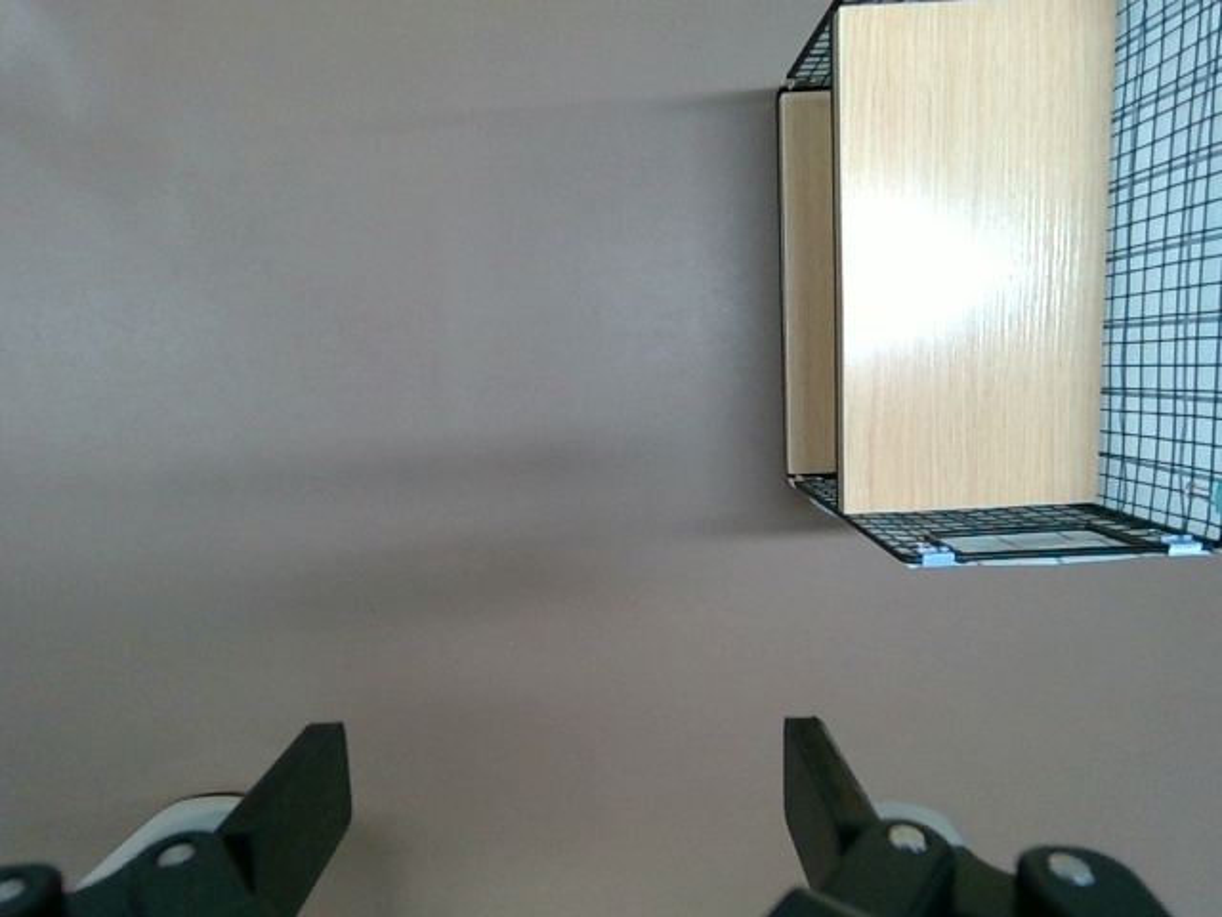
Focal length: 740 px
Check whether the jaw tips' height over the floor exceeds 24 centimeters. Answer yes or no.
Yes

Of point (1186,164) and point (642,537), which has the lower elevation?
Point (642,537)

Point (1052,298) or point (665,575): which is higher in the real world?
Point (1052,298)

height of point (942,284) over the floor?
15 centimeters

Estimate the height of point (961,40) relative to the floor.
15 centimeters

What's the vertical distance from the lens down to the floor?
60 centimeters

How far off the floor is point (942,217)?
15 centimeters

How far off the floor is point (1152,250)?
17 centimeters

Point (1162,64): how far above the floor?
17 centimeters

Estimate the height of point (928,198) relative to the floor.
15 centimeters

